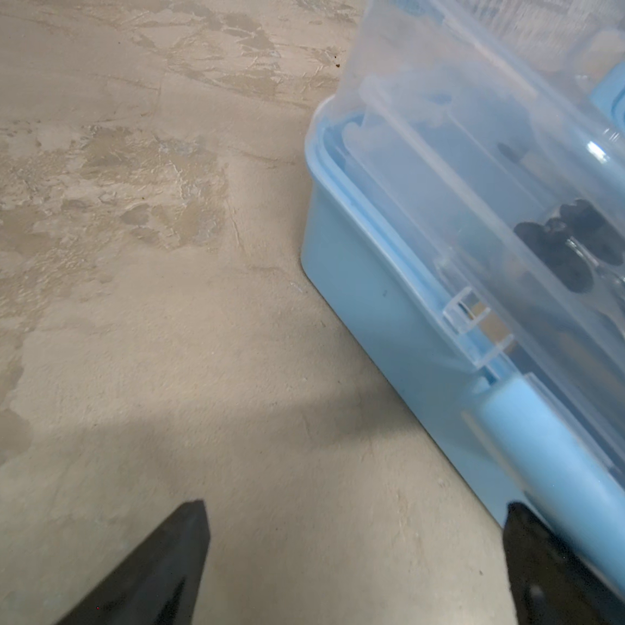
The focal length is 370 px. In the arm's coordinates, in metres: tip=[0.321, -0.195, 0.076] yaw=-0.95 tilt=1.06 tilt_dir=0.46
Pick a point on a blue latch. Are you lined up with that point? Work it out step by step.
Blue latch: pixel (551, 452)
Spot straight below the gripper: (308, 542)
Gap right in the image ≈ 0.027 m
Gap up in the image ≈ 0.009 m
Image right, in the arm's axes = (cos(yaw), sin(yaw)) = (cos(-0.95), sin(-0.95)) = (0.582, -0.813)
Image up, in the arm's axes = (-sin(yaw), cos(yaw)) = (0.813, 0.582)
Move = gap right × image right + gap up × image up = 0.027 × (0.582, -0.813) + 0.009 × (0.813, 0.582) = (0.023, -0.017) m
Target = tip + move = (0.321, -0.195) + (0.023, -0.017) = (0.344, -0.212) m
Distance to move = √(0.023² + (-0.017)²) = 0.029 m
Lined up (within 0.02 m)? 0.029 ≥ 0.02, so no
